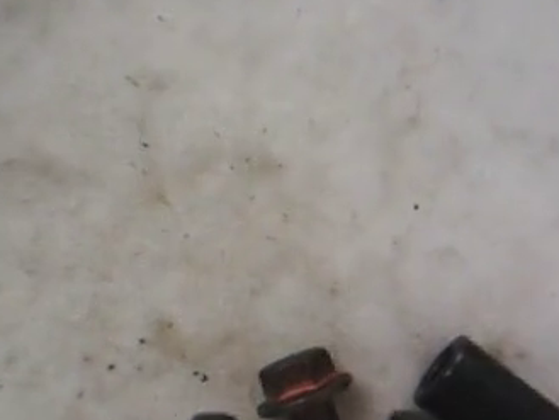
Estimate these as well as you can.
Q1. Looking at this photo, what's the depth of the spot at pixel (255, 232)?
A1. 18.5 centimeters

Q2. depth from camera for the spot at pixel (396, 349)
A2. 18.0 centimeters

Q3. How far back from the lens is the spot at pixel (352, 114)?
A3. 19.0 centimeters

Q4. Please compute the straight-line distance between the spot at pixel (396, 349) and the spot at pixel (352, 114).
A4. 5.4 centimeters

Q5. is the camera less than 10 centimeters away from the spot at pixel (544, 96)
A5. no

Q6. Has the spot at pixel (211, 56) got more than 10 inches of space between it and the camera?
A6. no

